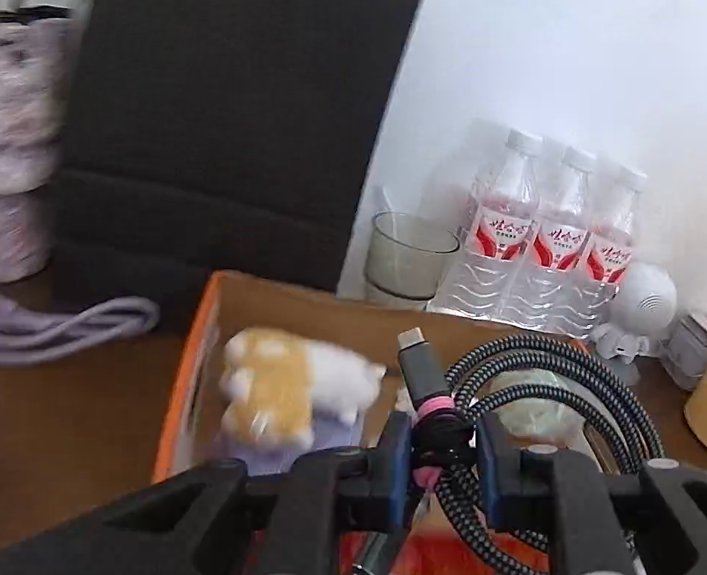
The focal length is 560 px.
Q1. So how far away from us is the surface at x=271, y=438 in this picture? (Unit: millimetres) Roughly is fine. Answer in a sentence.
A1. The range from the camera to the surface at x=271, y=438 is 333mm.

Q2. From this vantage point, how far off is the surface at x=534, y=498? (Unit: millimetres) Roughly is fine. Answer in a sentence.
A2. The surface at x=534, y=498 sits 90mm from the camera.

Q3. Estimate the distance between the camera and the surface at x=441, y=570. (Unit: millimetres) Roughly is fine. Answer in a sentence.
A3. In camera coordinates, the surface at x=441, y=570 has a depth of 270mm.

